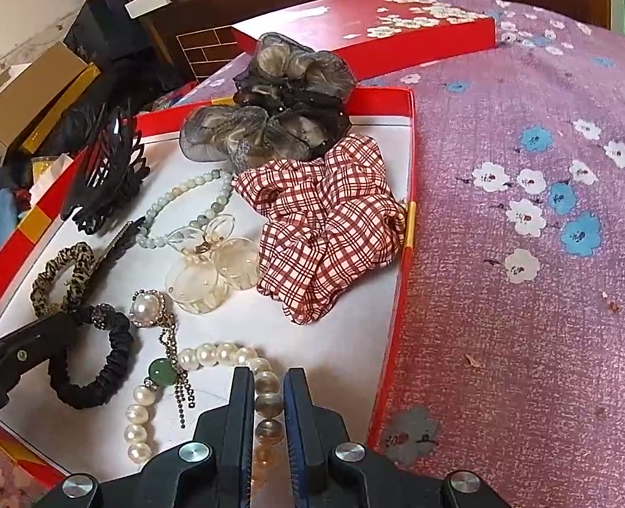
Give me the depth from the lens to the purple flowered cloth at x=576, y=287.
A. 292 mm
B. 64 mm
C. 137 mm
C.
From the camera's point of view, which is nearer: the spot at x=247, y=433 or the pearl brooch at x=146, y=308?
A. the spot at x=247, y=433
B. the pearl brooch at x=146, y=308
A.
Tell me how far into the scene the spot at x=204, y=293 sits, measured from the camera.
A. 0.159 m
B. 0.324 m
A.
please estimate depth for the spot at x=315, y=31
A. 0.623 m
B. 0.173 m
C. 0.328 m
C.
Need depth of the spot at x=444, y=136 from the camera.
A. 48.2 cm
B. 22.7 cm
B.
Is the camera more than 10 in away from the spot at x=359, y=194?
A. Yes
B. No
B.
